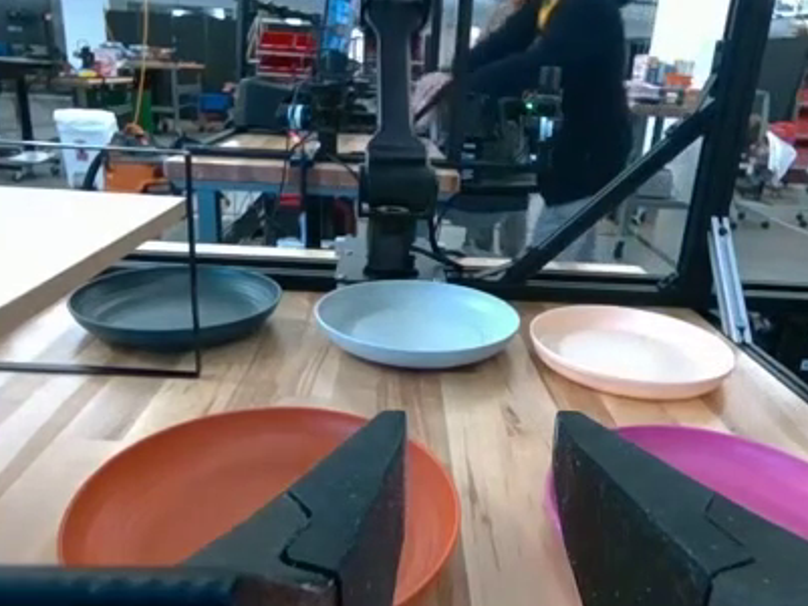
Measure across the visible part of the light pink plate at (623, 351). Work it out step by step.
Physical size ≈ 18.2 cm
Opposite edges: (533, 338), (732, 367)
Size in the image = √((732 − 533)² + (367 − 338)²) = 201 px
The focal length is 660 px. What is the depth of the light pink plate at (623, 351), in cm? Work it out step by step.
Distance from the camera = focal length × physical size / size in the image = 660 × 18.2 / 201 = 59.8 cm
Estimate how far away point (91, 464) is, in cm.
41.5
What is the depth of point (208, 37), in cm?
481.9
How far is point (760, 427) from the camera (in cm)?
51.0
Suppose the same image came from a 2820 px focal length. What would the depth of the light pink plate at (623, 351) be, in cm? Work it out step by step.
Distance from the camera = focal length × physical size / size in the image = 2820 × 18.2 / 201 = 255.3 cm
